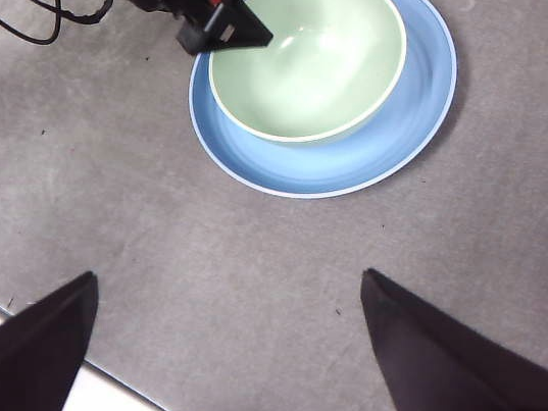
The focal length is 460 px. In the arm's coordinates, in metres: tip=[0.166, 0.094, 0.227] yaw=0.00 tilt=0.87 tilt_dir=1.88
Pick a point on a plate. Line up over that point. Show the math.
Plate: pixel (343, 161)
Where the gripper would land: (336, 349)
Gap right in the picture: about 0.019 m
Gap up in the picture: about 0.130 m
Picture right, in the arm's axes = (cos(yaw), sin(yaw)) = (cos(0.00), sin(0.00)) = (1.000, 0.000)
Picture up, in the arm's axes = (-sin(yaw), cos(yaw)) = (0.000, 1.000)
Move = gap right * picture right + gap up * picture up = 0.019 * (1.000, 0.000) + 0.130 * (0.000, 1.000) = (0.019, 0.130) m
Goal = tip + move = (0.166, 0.094) + (0.019, 0.130) = (0.185, 0.224) m
Length of the move = sqrt(0.019^2 + 0.130^2) = 0.131 m
Lined up before moving (within 0.02 m)? 0.131 >= 0.02, so no
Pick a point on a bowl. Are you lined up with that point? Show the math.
Bowl: pixel (307, 54)
Where the gripper would land: (336, 349)
Gap right in the picture: about -0.001 m
Gap up in the picture: about 0.230 m
Picture right, in the arm's axes = (cos(yaw), sin(yaw)) = (cos(0.00), sin(0.00)) = (1.000, 0.000)
Picture up, in the arm's axes = (-sin(yaw), cos(yaw)) = (0.000, 1.000)
Move = gap right * picture right + gap up * picture up = -0.001 * (1.000, 0.000) + 0.230 * (0.000, 1.000) = (-0.001, 0.230) m
Goal = tip + move = (0.166, 0.094) + (-0.001, 0.230) = (0.165, 0.324) m
Length of the move = sqrt((-0.001)^2 + 0.230^2) = 0.230 m
Lined up (within 0.02 m)? 0.230 >= 0.02, so no
